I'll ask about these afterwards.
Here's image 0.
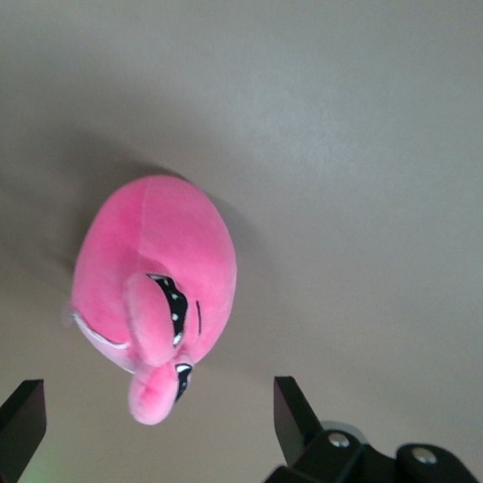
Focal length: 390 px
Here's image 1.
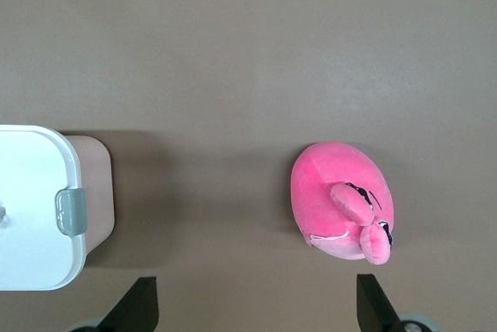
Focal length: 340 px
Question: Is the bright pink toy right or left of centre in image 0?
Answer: Left.

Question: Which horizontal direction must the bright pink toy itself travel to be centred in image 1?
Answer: Left.

